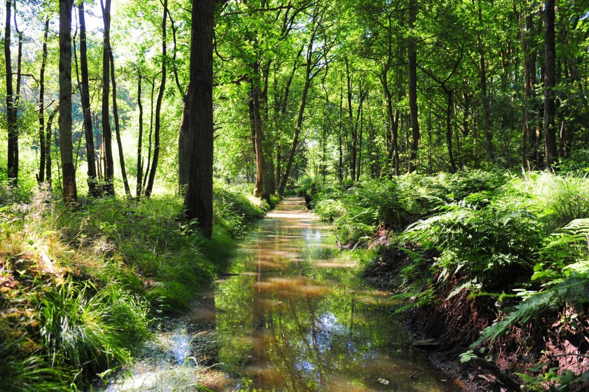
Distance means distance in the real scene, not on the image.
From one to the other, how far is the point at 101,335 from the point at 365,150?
131 ft

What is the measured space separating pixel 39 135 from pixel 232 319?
1939cm

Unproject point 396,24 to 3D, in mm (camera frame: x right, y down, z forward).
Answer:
(4845, -8148, 16562)

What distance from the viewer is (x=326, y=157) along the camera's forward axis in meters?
46.9

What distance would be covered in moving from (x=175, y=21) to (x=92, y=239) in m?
14.7

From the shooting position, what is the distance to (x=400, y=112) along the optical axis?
30844mm

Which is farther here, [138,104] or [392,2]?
[138,104]

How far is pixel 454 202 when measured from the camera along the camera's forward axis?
16.9 feet

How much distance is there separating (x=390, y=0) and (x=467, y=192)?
40.9 feet

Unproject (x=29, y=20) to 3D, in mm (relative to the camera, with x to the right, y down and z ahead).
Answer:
(-12055, -8012, 15859)

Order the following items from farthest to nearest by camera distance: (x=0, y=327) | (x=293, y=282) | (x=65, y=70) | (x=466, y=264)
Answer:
(x=65, y=70) > (x=293, y=282) > (x=466, y=264) > (x=0, y=327)

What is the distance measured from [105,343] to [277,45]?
46.0 ft

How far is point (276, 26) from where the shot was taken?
20547 mm

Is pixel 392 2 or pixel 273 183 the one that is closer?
pixel 392 2

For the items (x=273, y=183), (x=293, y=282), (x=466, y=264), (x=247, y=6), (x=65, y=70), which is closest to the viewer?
(x=466, y=264)

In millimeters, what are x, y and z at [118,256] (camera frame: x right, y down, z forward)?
(-2411, 837, 4785)

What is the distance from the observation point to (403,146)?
97.0 feet

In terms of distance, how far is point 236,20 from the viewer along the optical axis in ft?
33.2

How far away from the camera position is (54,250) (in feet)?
12.2

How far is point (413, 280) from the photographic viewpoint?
544 cm

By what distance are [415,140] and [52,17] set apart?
17.1m

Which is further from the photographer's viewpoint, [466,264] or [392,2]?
[392,2]

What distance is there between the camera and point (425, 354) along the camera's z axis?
3689 millimetres
